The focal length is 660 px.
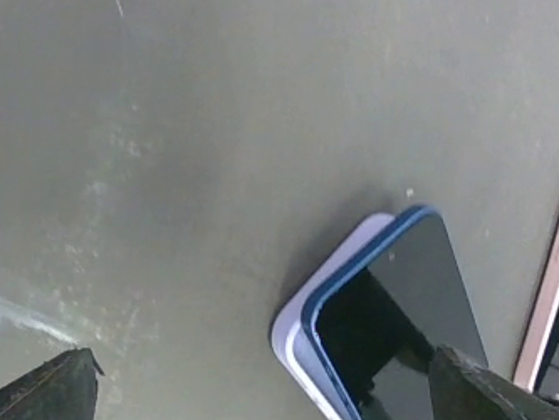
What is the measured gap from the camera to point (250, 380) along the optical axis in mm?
250

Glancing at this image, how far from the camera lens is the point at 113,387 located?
21.4cm

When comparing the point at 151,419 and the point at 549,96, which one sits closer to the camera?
the point at 151,419

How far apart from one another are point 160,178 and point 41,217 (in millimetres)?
39

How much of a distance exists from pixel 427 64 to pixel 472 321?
0.402ft

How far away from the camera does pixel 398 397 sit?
0.279m

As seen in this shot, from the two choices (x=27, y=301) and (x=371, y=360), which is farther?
(x=371, y=360)

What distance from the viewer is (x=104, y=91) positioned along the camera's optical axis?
7.55 inches

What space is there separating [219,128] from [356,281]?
7.8 cm

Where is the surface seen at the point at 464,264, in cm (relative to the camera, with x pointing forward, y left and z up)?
(31.6, -8.8, -2.7)

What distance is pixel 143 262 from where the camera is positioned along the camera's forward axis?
0.211m

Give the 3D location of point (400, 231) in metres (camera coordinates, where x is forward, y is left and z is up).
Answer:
(0.258, -0.047, -0.009)

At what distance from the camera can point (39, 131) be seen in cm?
18.3

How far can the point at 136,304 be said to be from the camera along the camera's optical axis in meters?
0.213

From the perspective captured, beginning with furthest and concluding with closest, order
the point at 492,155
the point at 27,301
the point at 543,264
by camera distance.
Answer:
1. the point at 543,264
2. the point at 492,155
3. the point at 27,301

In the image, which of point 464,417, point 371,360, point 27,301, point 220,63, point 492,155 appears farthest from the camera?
point 492,155

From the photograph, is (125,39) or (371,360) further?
(371,360)

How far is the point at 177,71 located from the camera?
0.670 feet

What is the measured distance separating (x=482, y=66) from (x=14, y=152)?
0.650 feet

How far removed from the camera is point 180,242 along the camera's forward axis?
218 mm

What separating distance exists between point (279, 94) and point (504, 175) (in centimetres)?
14.0

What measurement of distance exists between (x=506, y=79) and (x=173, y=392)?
0.198 meters

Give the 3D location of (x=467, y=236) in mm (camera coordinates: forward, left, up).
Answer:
(311, -88, -13)
